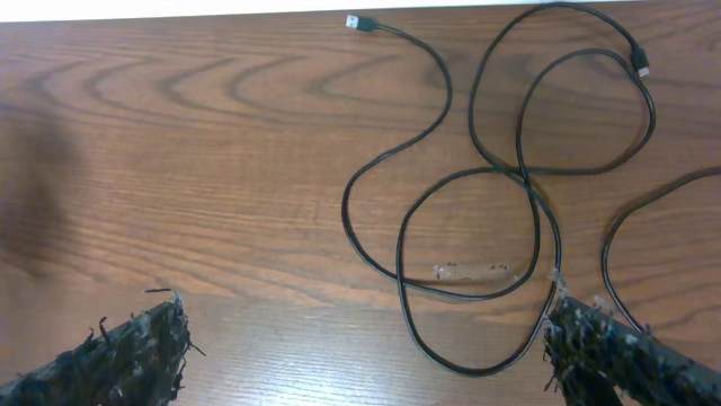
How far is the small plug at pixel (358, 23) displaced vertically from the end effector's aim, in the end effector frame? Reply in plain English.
The up/down offset of the small plug at pixel (358, 23) from the tool axis, in the gripper's own frame, is 8.4 cm up.
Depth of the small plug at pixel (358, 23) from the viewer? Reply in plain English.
The distance between the lens and the small plug at pixel (358, 23) is 42.3 cm.
